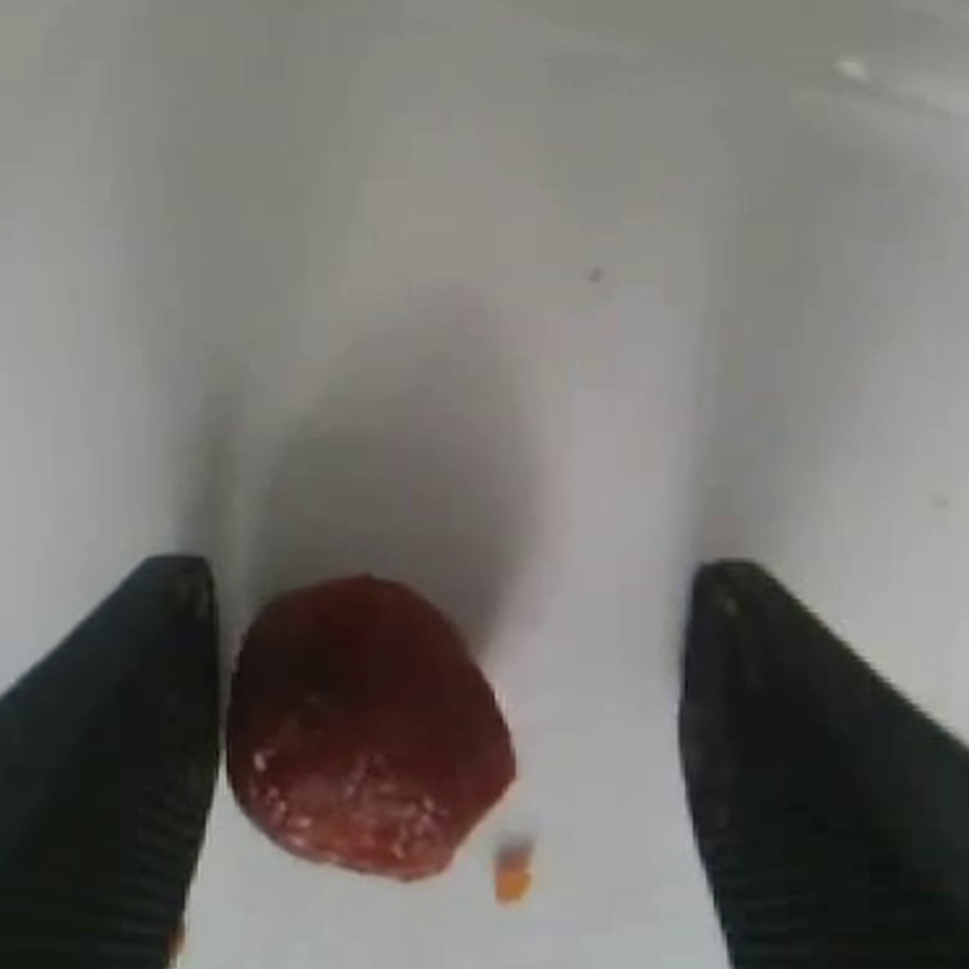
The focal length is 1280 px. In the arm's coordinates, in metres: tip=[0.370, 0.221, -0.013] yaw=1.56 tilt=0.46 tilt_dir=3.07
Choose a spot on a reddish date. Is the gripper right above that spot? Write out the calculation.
Reddish date: at (368, 738)
Where the gripper would land: (443, 638)
Error right in the picture ≈ -0.006 m
Error up in the picture ≈ -0.007 m
Picture right, in the arm's axes = (cos(yaw), sin(yaw)) = (cos(1.56), sin(1.56)) = (0.011, 1.000)
Picture up, in the arm's axes = (-sin(yaw), cos(yaw)) = (-1.000, 0.011)
Move = error right × picture right + error up × picture up = -0.006 × (0.011, 1.000) + (-0.007) × (-1.000, 0.011) = (0.007, -0.006) m
Goal = tip + move = (0.370, 0.221) + (0.007, -0.006) = (0.377, 0.215) m
Distance to move = √(0.007² + (-0.006)²) = 0.009 m
Lined up (within 0.02 m)? 0.009 < 0.02, so yes
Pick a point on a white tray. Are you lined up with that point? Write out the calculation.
White tray: at (324, 165)
Where the gripper would land: (443, 638)
Error right in the picture ≈ -0.013 m
Error up in the picture ≈ 0.047 m
Picture right, in the arm's axes = (cos(yaw), sin(yaw)) = (cos(1.56), sin(1.56)) = (0.011, 1.000)
Picture up, in the arm's axes = (-sin(yaw), cos(yaw)) = (-1.000, 0.011)
Move = error right × picture right + error up × picture up = -0.013 × (0.011, 1.000) + 0.047 × (-1.000, 0.011) = (-0.047, -0.012) m
Goal = tip + move = (0.370, 0.221) + (-0.047, -0.012) = (0.323, 0.209) m
Distance to move = √((-0.047)² + (-0.012)²) = 0.049 m
Lined up (within 0.02 m)? 0.049 ≥ 0.02, so no
